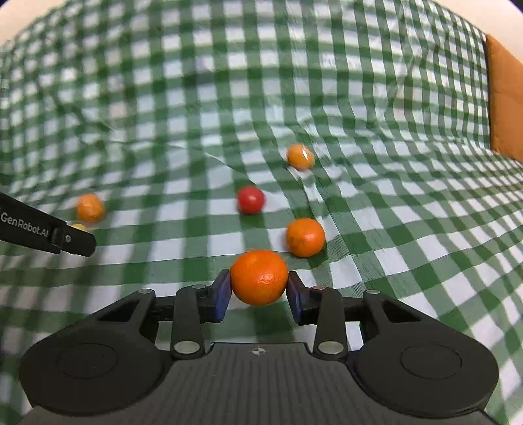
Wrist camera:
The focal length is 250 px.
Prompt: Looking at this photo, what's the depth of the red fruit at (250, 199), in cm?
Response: Maybe 25.6cm.

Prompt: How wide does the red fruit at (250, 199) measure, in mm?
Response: About 30mm across.

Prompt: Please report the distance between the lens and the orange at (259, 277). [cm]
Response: Looks like 12.4cm.

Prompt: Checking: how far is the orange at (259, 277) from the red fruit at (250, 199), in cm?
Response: Roughly 14.2cm.

